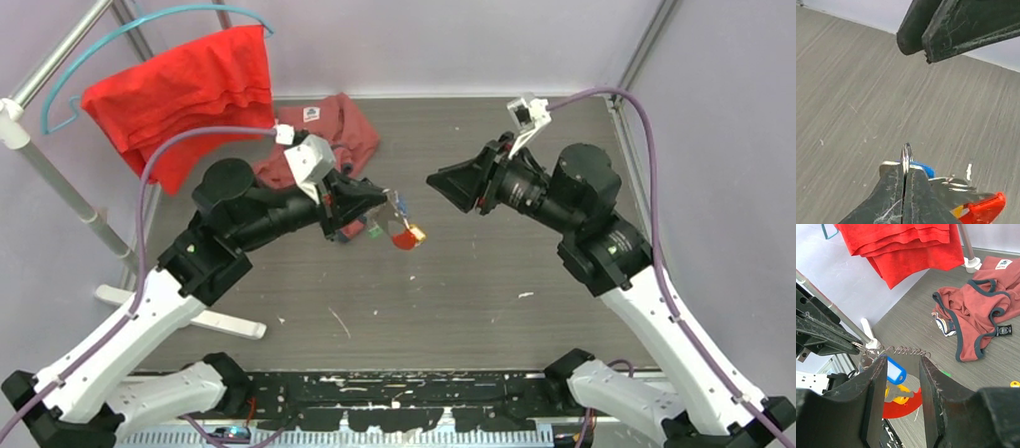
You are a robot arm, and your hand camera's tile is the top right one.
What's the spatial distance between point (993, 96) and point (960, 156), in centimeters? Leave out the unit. 16.3
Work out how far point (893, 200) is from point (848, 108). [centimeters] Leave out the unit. 57.8
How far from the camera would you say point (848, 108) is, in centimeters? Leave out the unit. 67.2
